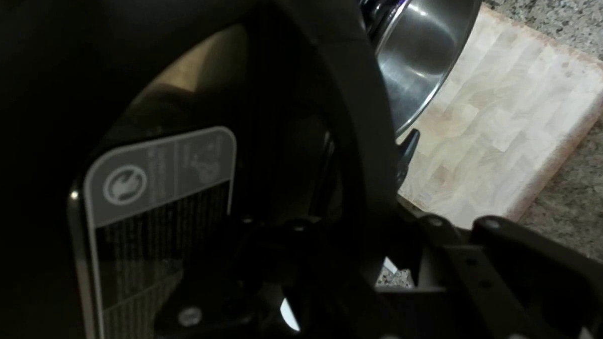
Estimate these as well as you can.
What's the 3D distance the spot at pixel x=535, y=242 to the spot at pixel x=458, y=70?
0.640 meters

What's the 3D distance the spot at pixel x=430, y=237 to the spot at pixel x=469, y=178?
0.595 meters

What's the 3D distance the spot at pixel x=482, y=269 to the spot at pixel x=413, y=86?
0.352 meters

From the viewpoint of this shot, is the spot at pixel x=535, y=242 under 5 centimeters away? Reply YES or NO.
NO

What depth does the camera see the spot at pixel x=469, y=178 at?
0.658 meters

